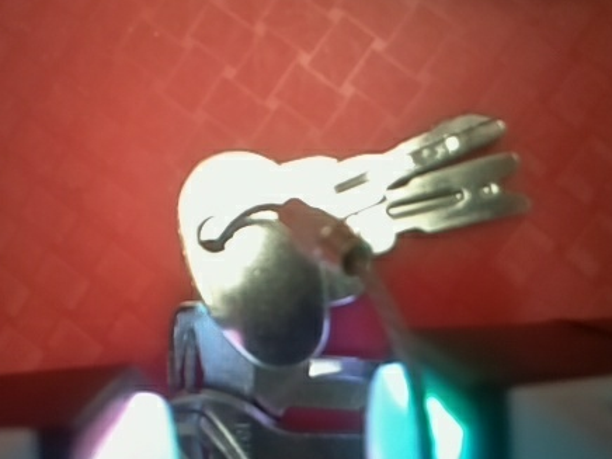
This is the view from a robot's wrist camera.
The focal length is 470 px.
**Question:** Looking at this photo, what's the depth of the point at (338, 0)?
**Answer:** about 71 millimeters

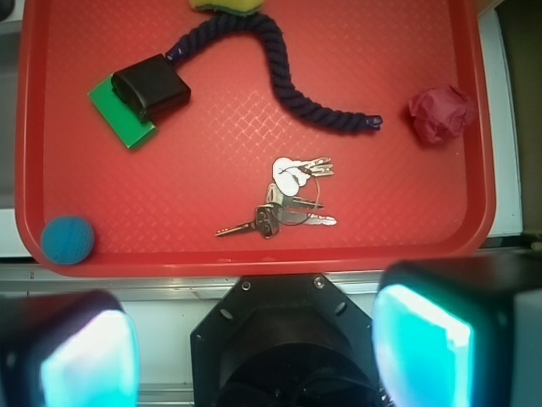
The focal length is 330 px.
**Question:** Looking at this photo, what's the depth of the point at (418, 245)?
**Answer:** about 291 millimeters

